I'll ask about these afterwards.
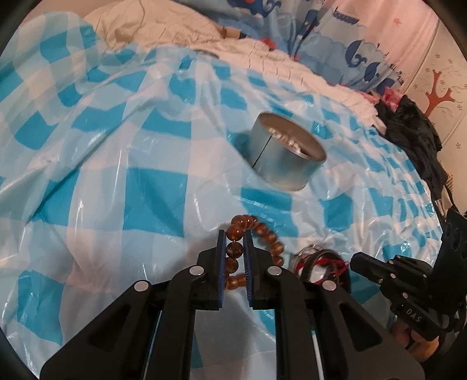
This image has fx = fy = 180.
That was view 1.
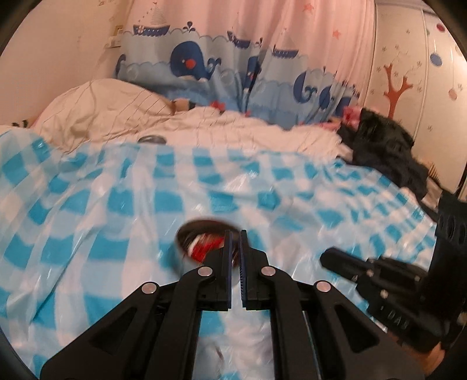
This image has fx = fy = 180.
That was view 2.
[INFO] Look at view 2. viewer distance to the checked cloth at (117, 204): 26.7 cm.
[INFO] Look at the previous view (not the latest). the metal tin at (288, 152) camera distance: 17.3 cm.
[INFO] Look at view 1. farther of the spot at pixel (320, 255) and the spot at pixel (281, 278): The spot at pixel (320, 255).
